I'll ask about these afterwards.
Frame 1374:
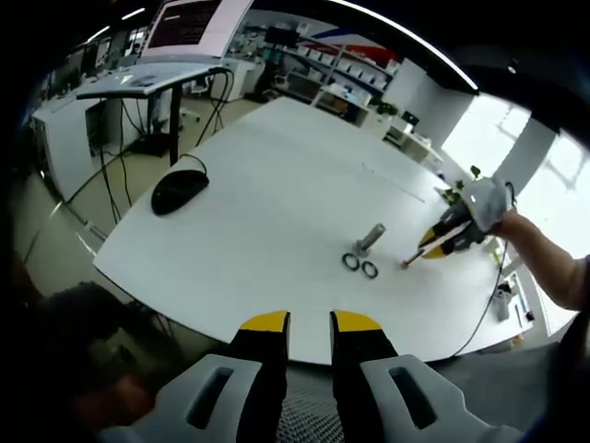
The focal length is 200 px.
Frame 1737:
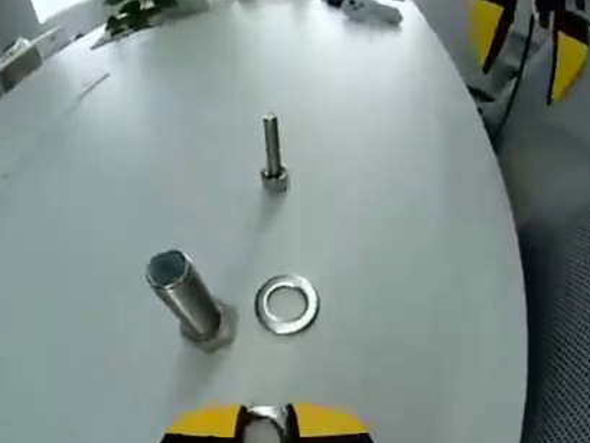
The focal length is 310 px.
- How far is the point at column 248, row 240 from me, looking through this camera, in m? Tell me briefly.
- Around 0.19 meters.
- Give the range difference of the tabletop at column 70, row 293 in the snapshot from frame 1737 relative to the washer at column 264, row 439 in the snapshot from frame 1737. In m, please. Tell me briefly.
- Roughly 0.05 meters farther from the camera.
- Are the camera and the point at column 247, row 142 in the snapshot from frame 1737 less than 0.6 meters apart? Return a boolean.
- True
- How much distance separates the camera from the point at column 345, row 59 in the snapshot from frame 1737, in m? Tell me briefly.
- The depth is 0.38 meters.
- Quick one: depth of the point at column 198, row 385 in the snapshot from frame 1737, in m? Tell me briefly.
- Roughly 0.14 meters.
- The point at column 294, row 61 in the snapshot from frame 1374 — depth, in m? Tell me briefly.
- Estimated at 3.81 meters.
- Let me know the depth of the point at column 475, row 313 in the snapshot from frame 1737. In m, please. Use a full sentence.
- The point at column 475, row 313 in the snapshot from frame 1737 sits about 0.16 meters away.
